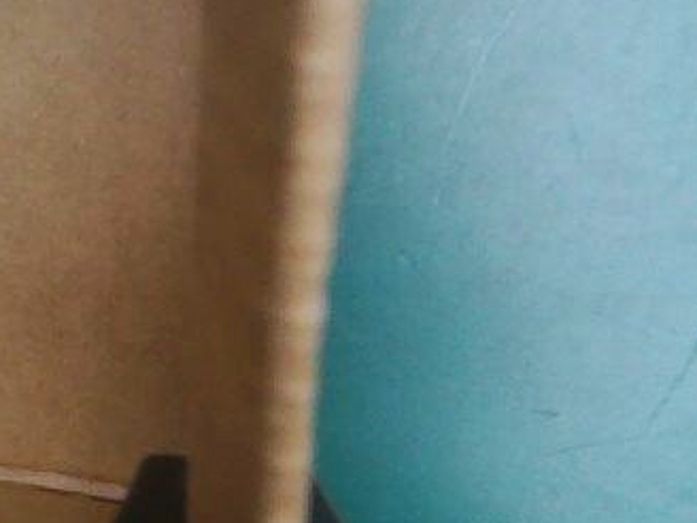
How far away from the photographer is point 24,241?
0.559ft

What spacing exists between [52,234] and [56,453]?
42mm

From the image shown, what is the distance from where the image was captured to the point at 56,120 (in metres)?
0.165

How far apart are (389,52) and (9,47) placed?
0.368 ft

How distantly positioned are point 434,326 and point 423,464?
3.4 cm

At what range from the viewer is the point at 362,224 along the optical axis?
10.00 inches

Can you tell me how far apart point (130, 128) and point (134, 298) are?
0.029 meters

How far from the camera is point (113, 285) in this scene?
174 mm

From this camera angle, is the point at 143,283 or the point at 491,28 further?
the point at 491,28

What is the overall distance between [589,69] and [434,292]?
0.205ft

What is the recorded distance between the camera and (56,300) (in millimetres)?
175

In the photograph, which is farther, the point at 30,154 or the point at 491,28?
the point at 491,28

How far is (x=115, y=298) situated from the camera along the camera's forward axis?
0.575 feet

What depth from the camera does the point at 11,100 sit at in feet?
0.534

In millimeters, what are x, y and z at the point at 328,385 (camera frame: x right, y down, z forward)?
(-5, 30, 256)

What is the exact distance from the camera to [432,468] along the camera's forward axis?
25.7 cm

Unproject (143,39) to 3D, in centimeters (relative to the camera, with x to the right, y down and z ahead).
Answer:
(-3.2, -3.5, 16.2)

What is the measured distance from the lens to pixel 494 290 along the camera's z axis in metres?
0.255

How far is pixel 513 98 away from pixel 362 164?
0.038 metres

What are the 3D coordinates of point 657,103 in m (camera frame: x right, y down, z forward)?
(0.070, -0.036, 0.253)
